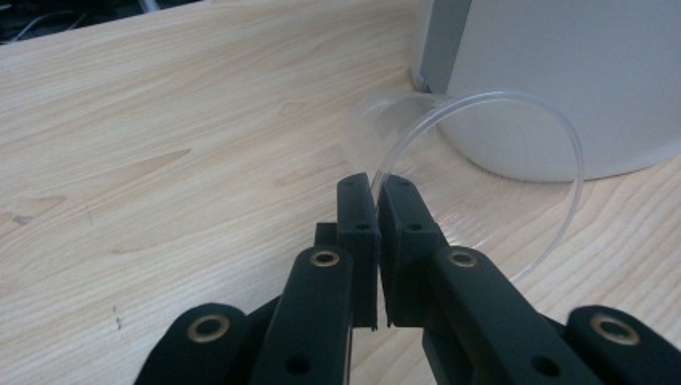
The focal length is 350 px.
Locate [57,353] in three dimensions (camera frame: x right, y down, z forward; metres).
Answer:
(-0.122, 0.069, 0.149)

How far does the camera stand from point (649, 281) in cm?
17.5

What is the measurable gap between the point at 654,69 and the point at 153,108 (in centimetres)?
28.5

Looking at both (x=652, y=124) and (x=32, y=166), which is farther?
(x=32, y=166)

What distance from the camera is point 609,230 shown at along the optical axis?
0.635 feet

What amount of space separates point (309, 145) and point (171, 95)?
115mm

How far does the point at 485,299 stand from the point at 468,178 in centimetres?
16.2

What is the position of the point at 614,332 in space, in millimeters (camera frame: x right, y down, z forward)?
(46, 23, 58)

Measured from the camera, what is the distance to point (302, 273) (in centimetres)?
6.8

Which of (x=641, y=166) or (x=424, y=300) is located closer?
(x=424, y=300)

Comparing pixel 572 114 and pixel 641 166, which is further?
pixel 641 166

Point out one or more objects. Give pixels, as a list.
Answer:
- clear cup (402, 121)

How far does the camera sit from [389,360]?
15.1 cm

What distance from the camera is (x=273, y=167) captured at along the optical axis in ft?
0.70

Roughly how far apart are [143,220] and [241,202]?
2.09 inches

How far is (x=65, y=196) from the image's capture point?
0.20 meters

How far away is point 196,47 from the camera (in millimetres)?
294

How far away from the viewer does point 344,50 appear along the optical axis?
296 mm
